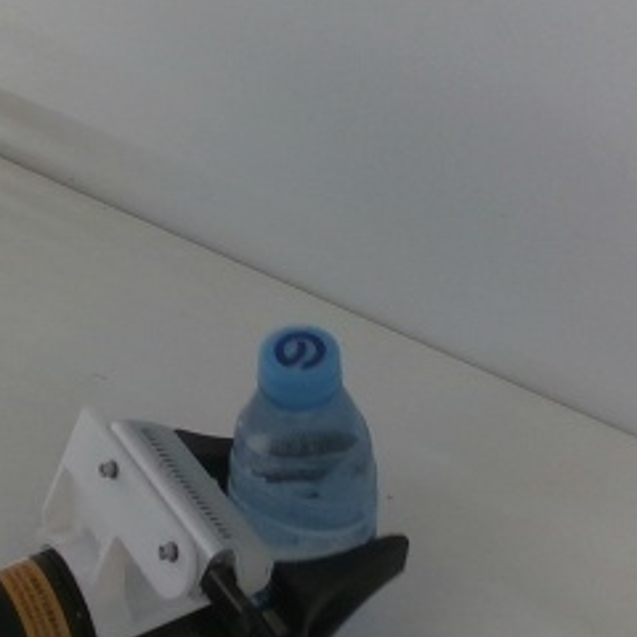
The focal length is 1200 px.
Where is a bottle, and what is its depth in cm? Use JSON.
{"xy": [301, 463], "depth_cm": 45.2}
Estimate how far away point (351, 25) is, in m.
0.56
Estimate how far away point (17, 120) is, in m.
0.77
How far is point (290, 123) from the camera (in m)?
0.62
